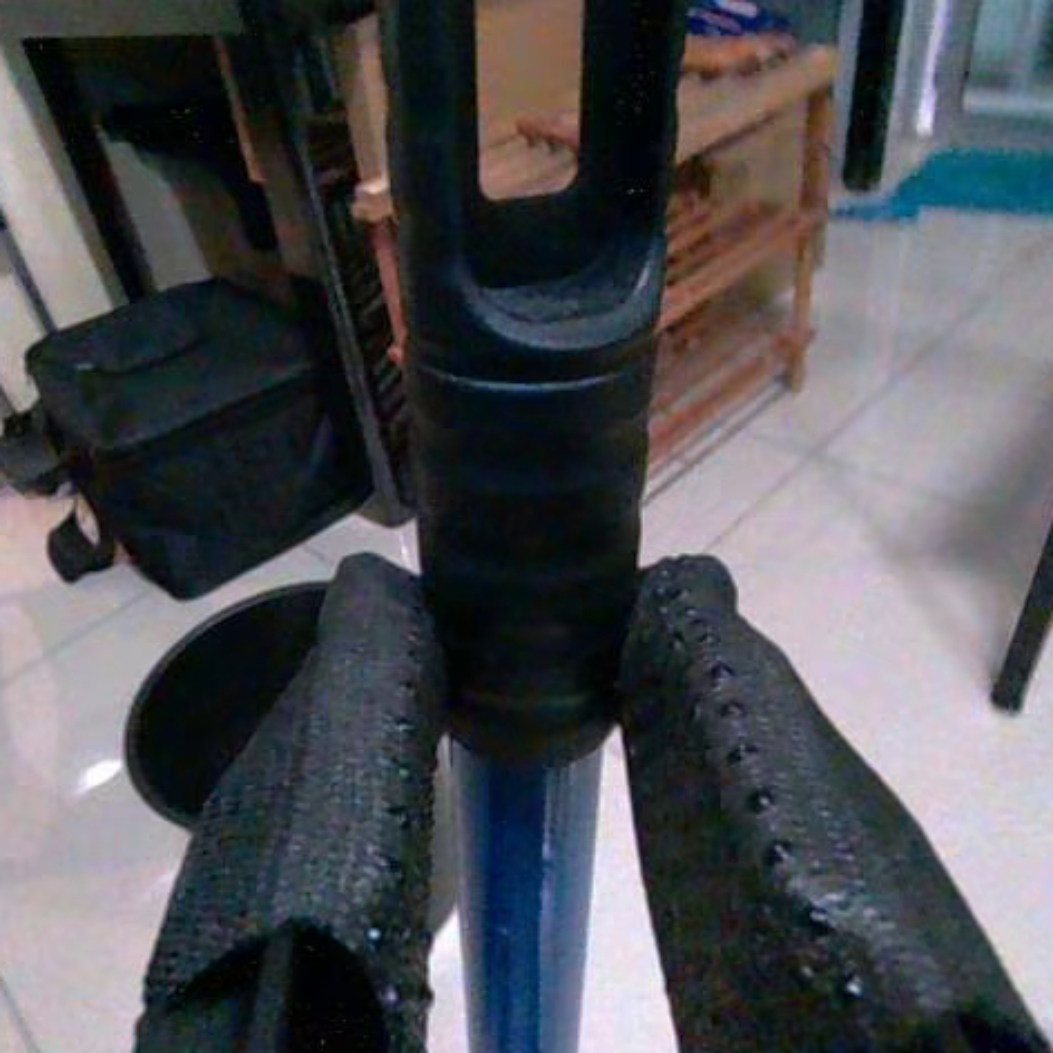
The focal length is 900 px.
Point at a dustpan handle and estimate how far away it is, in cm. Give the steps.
Location: (527, 445)
Endpoints: (408, 373), (651, 382)
Apparent size = sqrt((651 - 408)^2 + (382 - 373)^2) = 243 px
Actual size: about 2.1 cm
Depth = focal length * actual size / apparent size = 900 * 2.1 / 243 = 7.8 cm
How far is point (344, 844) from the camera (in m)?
0.059
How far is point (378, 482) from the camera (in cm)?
118.7
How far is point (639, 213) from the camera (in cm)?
7.4
